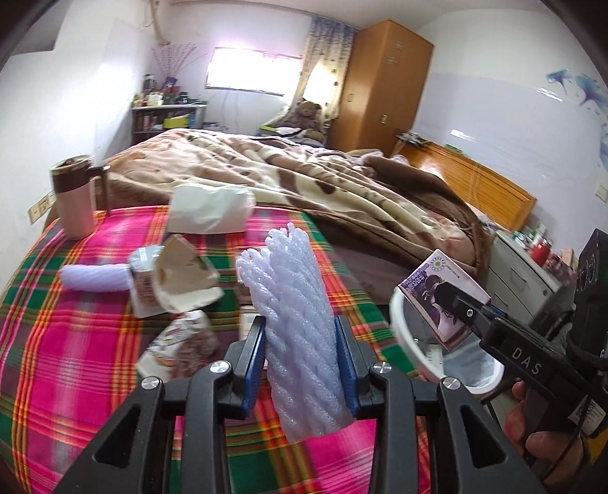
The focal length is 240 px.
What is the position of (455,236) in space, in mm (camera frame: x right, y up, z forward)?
(623, 54, 831)

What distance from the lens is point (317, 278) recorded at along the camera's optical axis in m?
0.12

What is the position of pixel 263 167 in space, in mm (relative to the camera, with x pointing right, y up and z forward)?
(-157, 316, 890)

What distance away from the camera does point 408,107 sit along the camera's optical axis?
1.83 metres

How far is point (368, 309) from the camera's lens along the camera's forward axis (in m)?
0.31

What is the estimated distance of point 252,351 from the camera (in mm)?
86

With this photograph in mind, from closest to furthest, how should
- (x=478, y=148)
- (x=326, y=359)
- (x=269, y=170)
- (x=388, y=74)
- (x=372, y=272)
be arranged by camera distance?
(x=326, y=359)
(x=372, y=272)
(x=269, y=170)
(x=478, y=148)
(x=388, y=74)

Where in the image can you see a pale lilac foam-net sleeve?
(299, 324)

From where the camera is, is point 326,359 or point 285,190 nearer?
point 326,359

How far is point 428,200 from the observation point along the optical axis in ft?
3.56

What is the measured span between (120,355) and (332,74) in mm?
2863

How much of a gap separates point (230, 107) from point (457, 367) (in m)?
2.79

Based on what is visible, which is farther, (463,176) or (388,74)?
(388,74)

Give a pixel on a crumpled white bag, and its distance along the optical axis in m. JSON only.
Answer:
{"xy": [211, 212], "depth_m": 0.350}

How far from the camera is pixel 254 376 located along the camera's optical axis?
3.02 inches

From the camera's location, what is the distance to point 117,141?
145.5 cm

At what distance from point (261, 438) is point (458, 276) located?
0.683ft

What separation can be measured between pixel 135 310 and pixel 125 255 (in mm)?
116

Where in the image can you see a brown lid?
(72, 180)

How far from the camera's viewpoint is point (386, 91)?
1.71 meters
